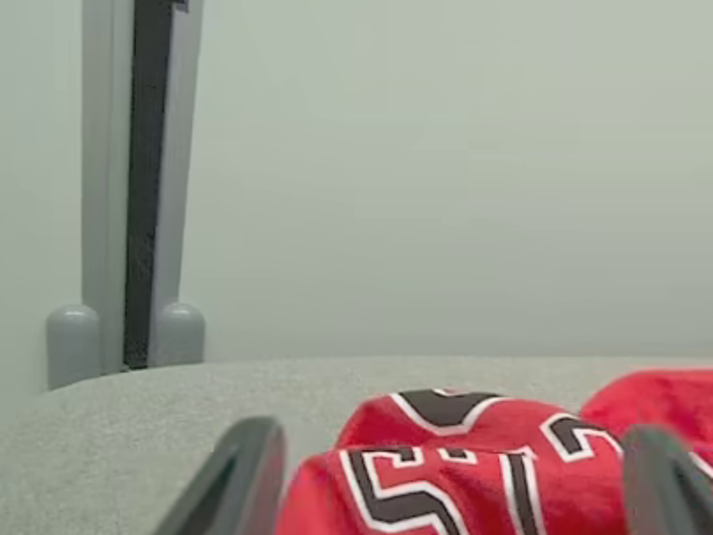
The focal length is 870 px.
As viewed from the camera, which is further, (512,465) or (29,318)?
(29,318)

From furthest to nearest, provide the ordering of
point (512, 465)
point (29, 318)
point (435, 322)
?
point (435, 322) > point (29, 318) > point (512, 465)

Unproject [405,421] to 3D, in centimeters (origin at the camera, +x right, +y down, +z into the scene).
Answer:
(1.4, 4.7, 26.0)

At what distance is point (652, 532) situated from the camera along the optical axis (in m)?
0.085

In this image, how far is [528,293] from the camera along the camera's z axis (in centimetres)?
82.8

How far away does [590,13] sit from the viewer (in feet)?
2.362

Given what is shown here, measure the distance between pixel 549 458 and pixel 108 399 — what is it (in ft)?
0.828

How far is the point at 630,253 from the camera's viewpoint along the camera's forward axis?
84.2 centimetres

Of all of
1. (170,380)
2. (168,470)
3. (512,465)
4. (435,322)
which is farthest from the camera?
(435,322)

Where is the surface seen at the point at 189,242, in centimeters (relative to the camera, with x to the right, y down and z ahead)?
(-13.1, -1.6, 71.2)

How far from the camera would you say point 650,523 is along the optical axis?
0.087 m

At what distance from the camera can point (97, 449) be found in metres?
0.365

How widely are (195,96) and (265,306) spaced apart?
183 mm

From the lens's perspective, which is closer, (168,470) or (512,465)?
(512,465)

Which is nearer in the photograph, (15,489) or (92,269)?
(15,489)

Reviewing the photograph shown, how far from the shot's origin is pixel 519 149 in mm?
756

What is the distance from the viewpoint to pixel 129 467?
1.149 ft

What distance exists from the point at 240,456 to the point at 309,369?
1.190 ft

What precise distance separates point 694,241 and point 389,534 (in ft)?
2.395

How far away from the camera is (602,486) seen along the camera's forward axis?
0.207 metres

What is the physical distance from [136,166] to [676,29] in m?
0.459

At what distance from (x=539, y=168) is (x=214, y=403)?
1.503ft

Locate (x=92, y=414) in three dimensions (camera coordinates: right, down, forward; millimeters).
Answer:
(-118, 67, 397)
